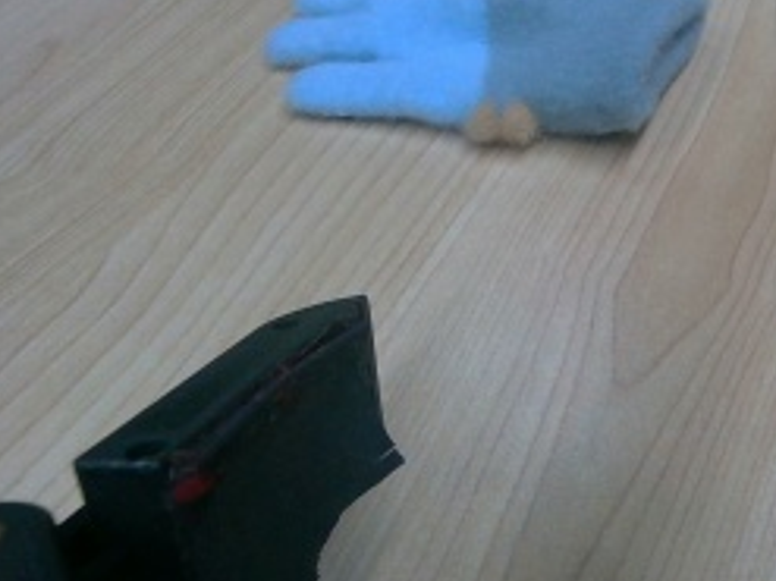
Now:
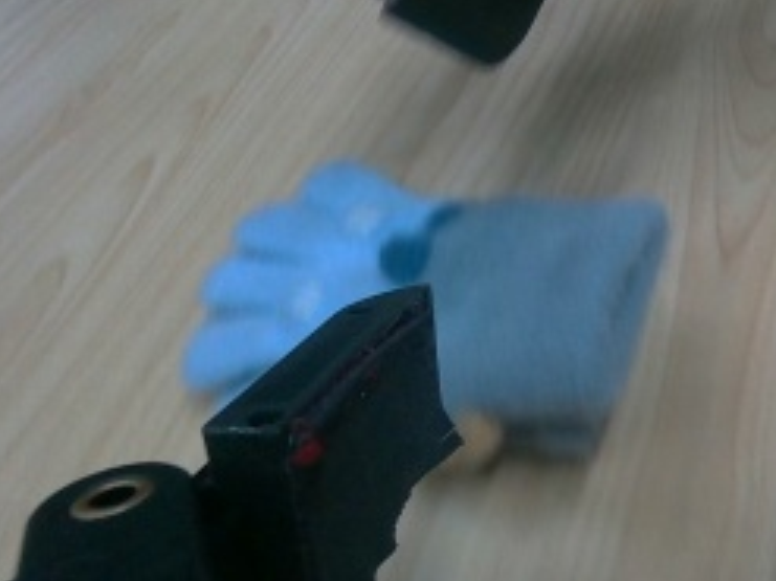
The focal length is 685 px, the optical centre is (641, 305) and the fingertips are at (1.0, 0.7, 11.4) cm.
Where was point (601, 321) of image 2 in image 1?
[650, 49]
